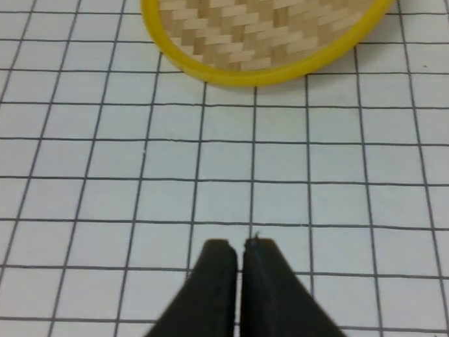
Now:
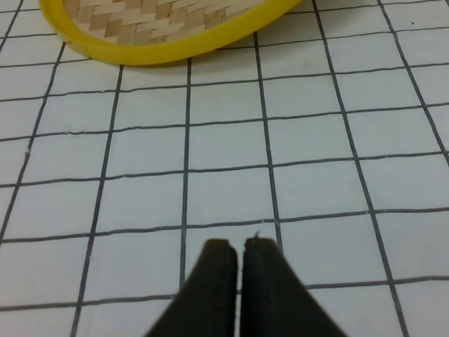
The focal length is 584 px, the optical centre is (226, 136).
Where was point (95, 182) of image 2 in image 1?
[192, 182]
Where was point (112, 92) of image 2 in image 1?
[199, 106]
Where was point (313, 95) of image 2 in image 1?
[343, 126]
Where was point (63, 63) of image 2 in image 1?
[162, 73]
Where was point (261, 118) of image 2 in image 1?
[305, 142]
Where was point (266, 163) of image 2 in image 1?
[306, 181]
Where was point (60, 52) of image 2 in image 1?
[159, 62]
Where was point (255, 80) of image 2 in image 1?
[303, 107]
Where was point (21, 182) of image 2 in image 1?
[142, 177]
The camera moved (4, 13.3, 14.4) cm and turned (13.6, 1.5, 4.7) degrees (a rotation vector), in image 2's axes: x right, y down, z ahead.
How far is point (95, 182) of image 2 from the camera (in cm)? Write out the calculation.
Same point in image 1: (192, 182)
Lens distortion: small
With the camera's turn undone = (192, 182) rotated by (-13.6, -1.5, -4.7) degrees = (185, 330)
Disparity in y = 330 − 182 = 148 px
Pixels from centre = 330 − 136 = 194 px
Depth = (focal length × move down − pixels from centre × move ahead) / disparity = (584 × 13.3 − 194 × 14.4) / 148 = (7767.2 − 2793.6) / 148 = 4973.6 / 148 = 33.6 cm
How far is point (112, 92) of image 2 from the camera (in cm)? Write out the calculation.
Same point in image 1: (199, 106)
Lens distortion: small
With the camera's turn undone = (199, 106) rotated by (-13.6, -1.5, -4.7) degrees = (186, 249)
Disparity in y = 249 − 92 = 157 px
Pixels from centre = 249 − 136 = 113 px
Depth = (focal length × move down − pixels from centre × move ahead) / disparity = (584 × 13.3 − 113 × 14.4) / 157 = (7767.2 − 1627.2) / 157 = 6140 / 157 = 39.1 cm
